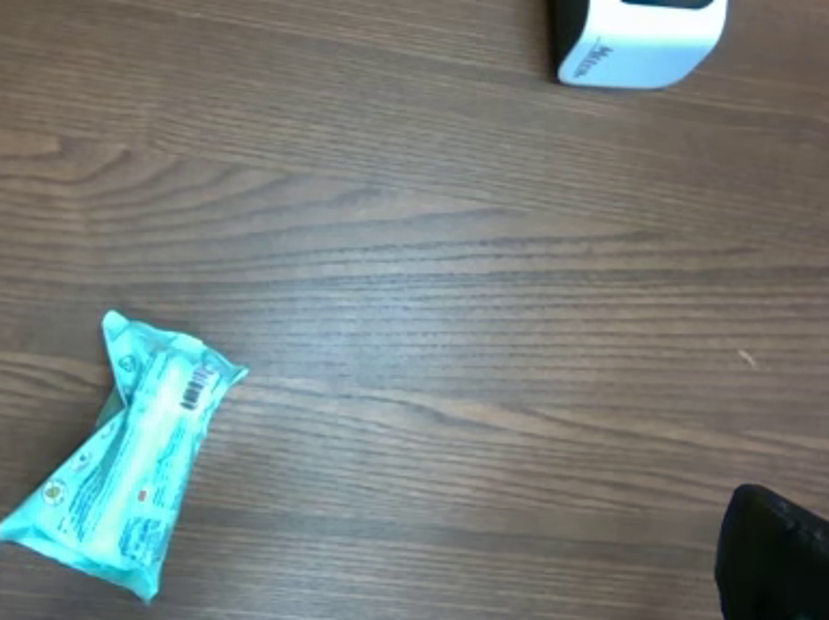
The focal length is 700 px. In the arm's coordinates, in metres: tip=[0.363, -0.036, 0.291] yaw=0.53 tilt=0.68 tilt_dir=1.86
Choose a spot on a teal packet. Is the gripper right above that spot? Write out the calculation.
Teal packet: pixel (95, 519)
Where the gripper would land: (235, 445)
Gap right in the image ≈ -0.067 m
Gap up in the image ≈ -0.034 m
Image right, in the arm's axes = (cos(yaw), sin(yaw)) = (cos(0.53), sin(0.53)) = (0.863, 0.506)
Image up, in the arm's axes = (-sin(yaw), cos(yaw)) = (-0.506, 0.863)
Move = gap right × image right + gap up × image up = -0.067 × (0.863, 0.506) + (-0.034) × (-0.506, 0.863) = (-0.041, -0.063) m
Target = tip + move = (0.363, -0.036) + (-0.041, -0.063) = (0.322, -0.099) m
Distance to move = √((-0.041)² + (-0.063)²) = 0.075 m
Lined up (within 0.02 m)? 0.075 ≥ 0.02, so no
